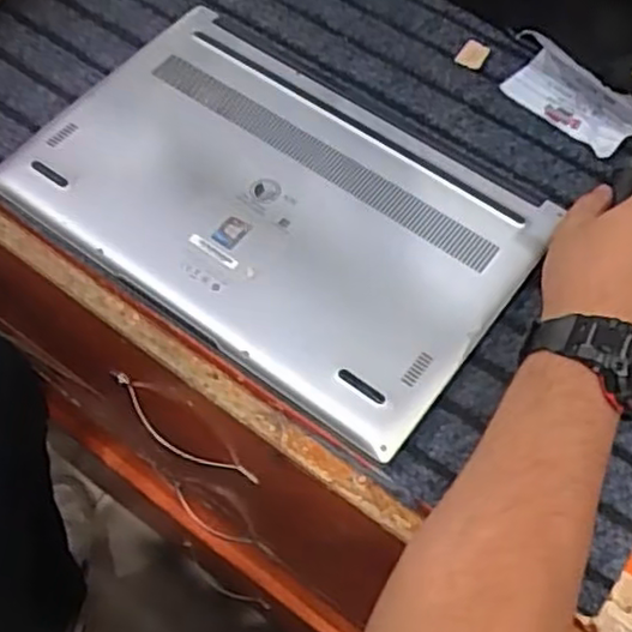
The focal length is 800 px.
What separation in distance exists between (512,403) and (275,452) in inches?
5.61

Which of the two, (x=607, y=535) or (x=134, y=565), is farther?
(x=134, y=565)

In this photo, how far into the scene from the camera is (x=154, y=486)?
0.865 meters

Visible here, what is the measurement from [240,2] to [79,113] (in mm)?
172

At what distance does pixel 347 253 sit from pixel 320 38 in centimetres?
21.4

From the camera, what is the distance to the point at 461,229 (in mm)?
506

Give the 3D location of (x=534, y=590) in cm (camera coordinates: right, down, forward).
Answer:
(9.7, 12.2, 35.1)

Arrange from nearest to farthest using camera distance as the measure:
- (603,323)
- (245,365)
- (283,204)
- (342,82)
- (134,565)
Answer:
(603,323), (245,365), (283,204), (342,82), (134,565)

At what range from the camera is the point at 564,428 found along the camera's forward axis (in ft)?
1.276

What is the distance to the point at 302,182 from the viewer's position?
0.526 m

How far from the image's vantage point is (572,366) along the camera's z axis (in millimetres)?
408

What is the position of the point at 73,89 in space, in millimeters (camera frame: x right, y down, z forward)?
(-174, -163, 583)

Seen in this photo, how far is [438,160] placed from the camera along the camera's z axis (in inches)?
20.94

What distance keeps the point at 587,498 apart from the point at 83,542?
920 millimetres

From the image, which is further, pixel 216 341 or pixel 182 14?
pixel 182 14

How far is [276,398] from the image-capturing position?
46.7 cm

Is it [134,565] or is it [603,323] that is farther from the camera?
[134,565]

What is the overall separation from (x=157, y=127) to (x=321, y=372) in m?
0.214

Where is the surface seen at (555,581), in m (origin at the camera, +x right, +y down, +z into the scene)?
(0.109, 0.121, 0.359)

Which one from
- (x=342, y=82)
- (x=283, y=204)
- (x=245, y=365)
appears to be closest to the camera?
(x=245, y=365)

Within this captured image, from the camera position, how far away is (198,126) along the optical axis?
547mm

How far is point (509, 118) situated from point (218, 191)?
0.221 meters

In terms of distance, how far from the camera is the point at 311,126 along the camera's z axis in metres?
0.550
